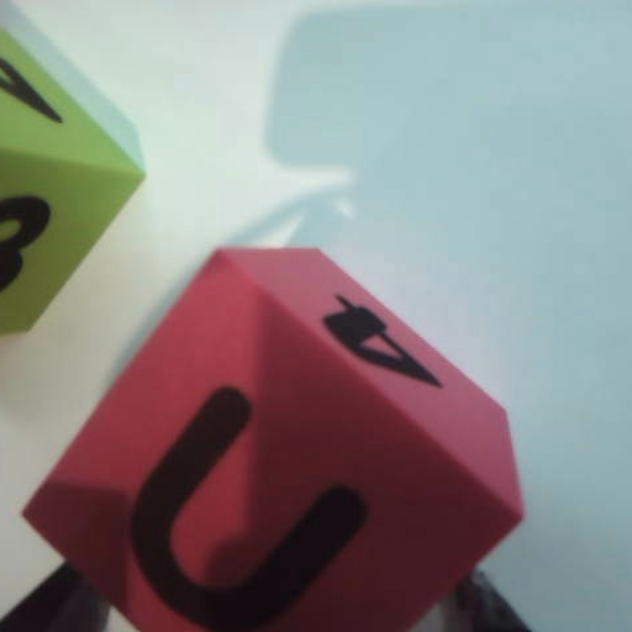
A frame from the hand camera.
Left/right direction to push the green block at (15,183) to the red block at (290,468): right.
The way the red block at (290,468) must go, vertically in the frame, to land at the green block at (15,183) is up.
